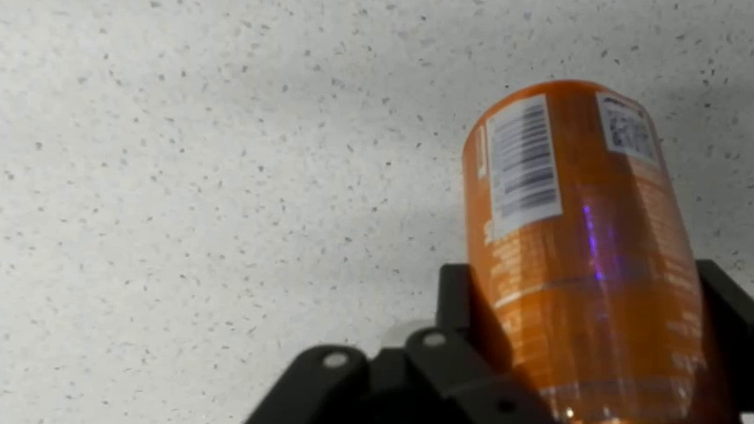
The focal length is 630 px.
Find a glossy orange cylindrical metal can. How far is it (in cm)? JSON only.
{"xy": [585, 253], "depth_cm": 13.4}
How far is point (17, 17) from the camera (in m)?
0.234
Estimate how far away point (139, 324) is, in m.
0.305
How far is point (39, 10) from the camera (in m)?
0.233
